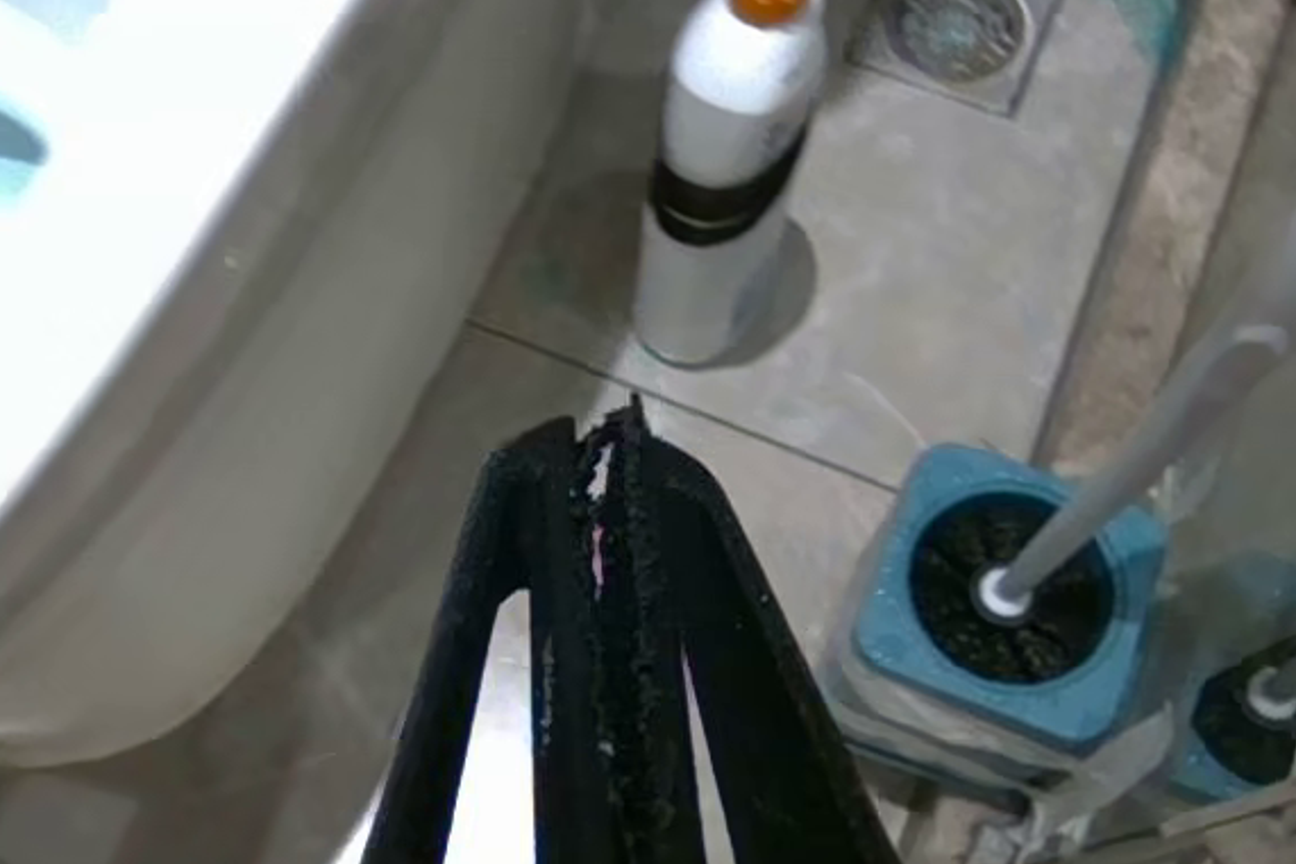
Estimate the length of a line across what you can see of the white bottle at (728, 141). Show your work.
Actual size ≈ 6.1 cm
Endpoints: (660, 125), (797, 158)
Apparent size = √((797 − 660)² + (158 − 125)²) = 141 px
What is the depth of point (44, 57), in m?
0.559
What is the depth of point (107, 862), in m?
0.726
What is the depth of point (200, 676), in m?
0.712
